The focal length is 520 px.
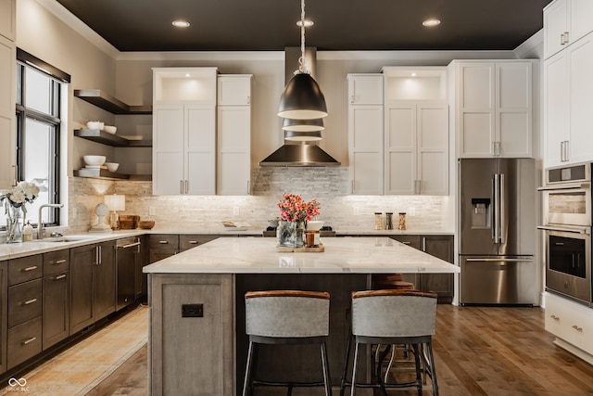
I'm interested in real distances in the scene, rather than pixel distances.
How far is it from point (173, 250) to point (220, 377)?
3.69m

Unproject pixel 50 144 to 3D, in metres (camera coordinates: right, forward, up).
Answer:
(-2.63, 5.53, 0.58)

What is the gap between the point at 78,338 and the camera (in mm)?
4730

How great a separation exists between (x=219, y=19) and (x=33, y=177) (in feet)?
8.44

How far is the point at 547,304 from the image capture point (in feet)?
15.4

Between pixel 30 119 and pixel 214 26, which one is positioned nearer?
pixel 30 119

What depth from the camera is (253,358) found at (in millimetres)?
2926

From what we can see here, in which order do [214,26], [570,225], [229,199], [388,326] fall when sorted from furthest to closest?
[229,199], [214,26], [570,225], [388,326]

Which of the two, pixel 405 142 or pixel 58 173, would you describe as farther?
pixel 405 142

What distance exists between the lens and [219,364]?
2.97 metres

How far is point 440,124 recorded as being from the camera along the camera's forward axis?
21.8 ft

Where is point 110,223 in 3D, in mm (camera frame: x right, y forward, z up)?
(-2481, 6902, -346)

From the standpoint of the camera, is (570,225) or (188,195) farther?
(188,195)

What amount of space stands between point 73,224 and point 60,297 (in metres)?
1.67

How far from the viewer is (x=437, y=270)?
9.37 ft

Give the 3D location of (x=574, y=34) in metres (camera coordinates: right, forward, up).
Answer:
(2.27, 4.22, 1.33)

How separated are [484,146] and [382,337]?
14.3ft

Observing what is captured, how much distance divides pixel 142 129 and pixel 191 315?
4679mm

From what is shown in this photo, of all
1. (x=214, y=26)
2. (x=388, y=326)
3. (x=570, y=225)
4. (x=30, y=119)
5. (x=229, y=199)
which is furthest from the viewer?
(x=229, y=199)

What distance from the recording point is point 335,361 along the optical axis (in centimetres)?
333

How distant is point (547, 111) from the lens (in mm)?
4723

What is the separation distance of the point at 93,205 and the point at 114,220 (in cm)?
49

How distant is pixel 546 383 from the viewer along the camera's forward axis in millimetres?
3604
